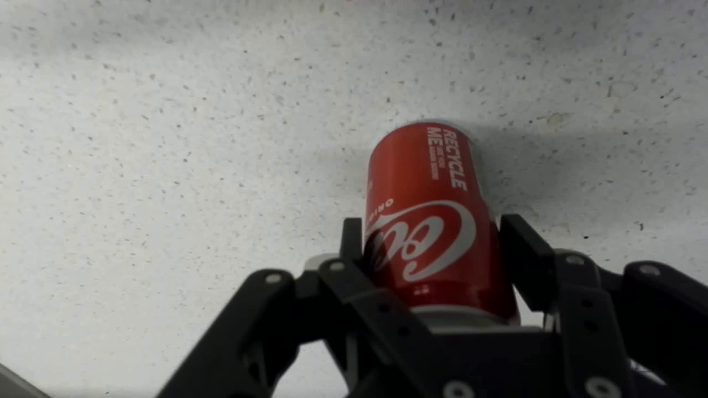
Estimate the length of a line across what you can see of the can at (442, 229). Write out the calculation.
Real span ≈ 4.9 cm
Edges: (370, 249), (492, 216)
Span in the image = √((492 − 370)² + (249 − 216)²) = 126 px
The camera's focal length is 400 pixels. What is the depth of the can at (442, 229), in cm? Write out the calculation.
Depth = focal length × real span ÷ span in the image = 400 × 4.9 ÷ 126 = 15.6 cm
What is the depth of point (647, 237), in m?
0.24
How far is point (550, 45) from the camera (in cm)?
17.1
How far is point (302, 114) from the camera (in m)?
0.20
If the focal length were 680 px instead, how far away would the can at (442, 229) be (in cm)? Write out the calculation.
Depth = focal length × real span ÷ span in the image = 680 × 4.9 ÷ 126 = 26.4 cm
